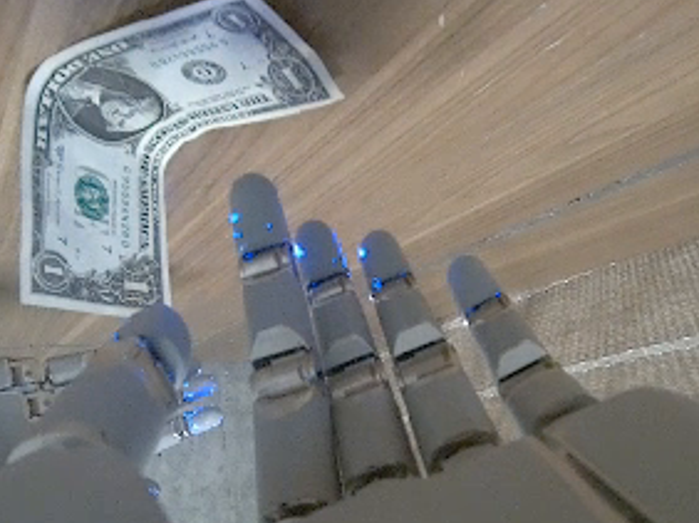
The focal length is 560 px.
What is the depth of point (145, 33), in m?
0.17
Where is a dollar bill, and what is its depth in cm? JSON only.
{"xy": [209, 68], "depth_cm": 19.5}
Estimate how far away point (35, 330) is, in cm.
57.9
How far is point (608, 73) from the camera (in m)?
0.24
